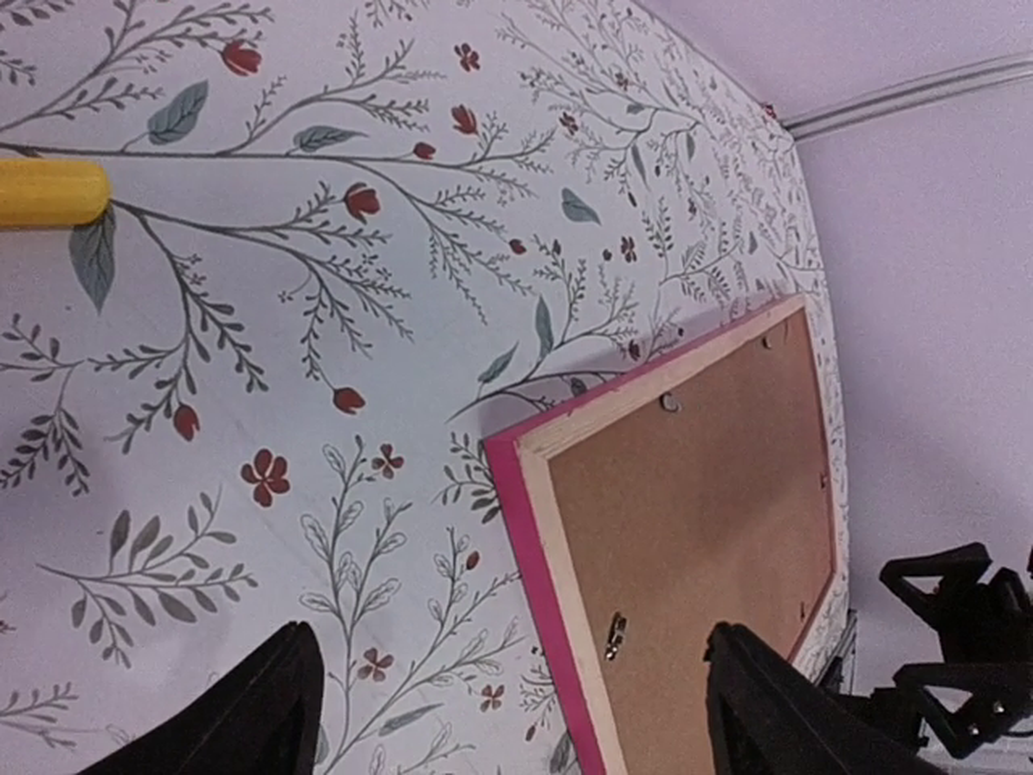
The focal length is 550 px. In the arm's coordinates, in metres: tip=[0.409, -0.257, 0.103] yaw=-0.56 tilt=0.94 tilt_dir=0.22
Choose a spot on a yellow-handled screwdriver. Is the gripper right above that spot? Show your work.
Yellow-handled screwdriver: pixel (52, 201)
Spot straight below the gripper: (304, 573)
Error right in the image ≈ -0.093 m
Error up in the image ≈ 0.103 m
Image right, in the arm's axes = (cos(yaw), sin(yaw)) = (cos(-0.56), sin(-0.56)) = (0.847, -0.531)
Image up, in the arm's axes = (-sin(yaw), cos(yaw)) = (0.531, 0.847)
Move = error right · image right + error up · image up = -0.093 · (0.847, -0.531) + 0.103 · (0.531, 0.847) = (-0.024, 0.137) m
Target = tip + move = (0.409, -0.257) + (-0.024, 0.137) = (0.385, -0.120) m
Distance to move = √((-0.024)² + 0.137²) = 0.139 m
Lined up (within 0.02 m)? 0.139 ≥ 0.02, so no
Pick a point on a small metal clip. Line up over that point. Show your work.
Small metal clip: pixel (618, 625)
Spot straight below the gripper: (304, 573)
Error right in the image ≈ 0.152 m
Error up in the image ≈ -0.044 m
Image right, in the arm's axes = (cos(yaw), sin(yaw)) = (cos(-0.56), sin(-0.56)) = (0.847, -0.531)
Image up, in the arm's axes = (-sin(yaw), cos(yaw)) = (0.531, 0.847)
Move = error right · image right + error up · image up = 0.152 · (0.847, -0.531) + (-0.044) · (0.531, 0.847) = (0.105, -0.118) m
Target = tip + move = (0.409, -0.257) + (0.105, -0.118) = (0.514, -0.375) m
Distance to move = √(0.105² + (-0.118)²) = 0.158 m
Already lined up (within 0.02 m)? 0.158 ≥ 0.02, so no
